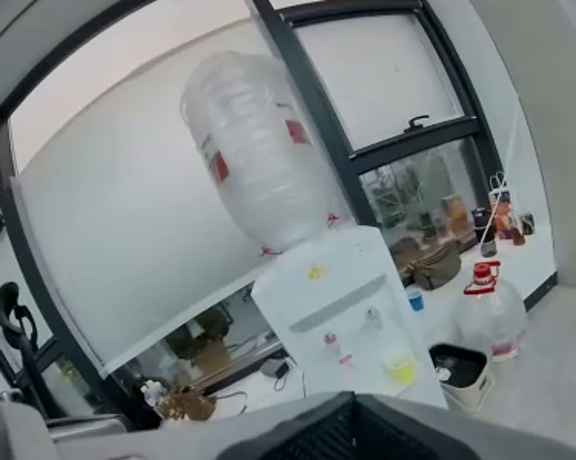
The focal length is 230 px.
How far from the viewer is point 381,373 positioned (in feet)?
1.606

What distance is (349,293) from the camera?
18.49 inches

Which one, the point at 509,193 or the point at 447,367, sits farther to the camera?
the point at 509,193

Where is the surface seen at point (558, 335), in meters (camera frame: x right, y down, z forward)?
(1.241, 0.432, 0.541)

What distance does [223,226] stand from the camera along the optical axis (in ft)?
3.674

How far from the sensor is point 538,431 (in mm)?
298

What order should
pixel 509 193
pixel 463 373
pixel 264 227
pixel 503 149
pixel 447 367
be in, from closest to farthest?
pixel 264 227 → pixel 463 373 → pixel 447 367 → pixel 509 193 → pixel 503 149

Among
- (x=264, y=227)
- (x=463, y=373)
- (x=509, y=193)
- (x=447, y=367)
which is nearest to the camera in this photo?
(x=264, y=227)

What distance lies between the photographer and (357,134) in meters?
1.112

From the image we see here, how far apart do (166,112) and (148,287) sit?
0.838 meters

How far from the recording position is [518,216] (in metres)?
0.812

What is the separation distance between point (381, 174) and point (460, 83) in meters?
0.756

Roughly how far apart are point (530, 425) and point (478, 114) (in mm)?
1600

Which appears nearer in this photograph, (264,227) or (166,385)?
(264,227)

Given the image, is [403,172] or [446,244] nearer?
[446,244]

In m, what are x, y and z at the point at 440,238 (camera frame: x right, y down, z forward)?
(0.941, 0.019, 1.261)

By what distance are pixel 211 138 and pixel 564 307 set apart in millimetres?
1683

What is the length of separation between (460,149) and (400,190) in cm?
55.7

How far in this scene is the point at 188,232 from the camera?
3.657ft

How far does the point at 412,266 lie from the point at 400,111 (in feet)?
2.726

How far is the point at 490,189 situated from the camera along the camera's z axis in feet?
3.710

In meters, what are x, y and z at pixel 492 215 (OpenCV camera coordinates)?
(0.968, -0.122, 0.868)

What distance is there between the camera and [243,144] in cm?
50.4
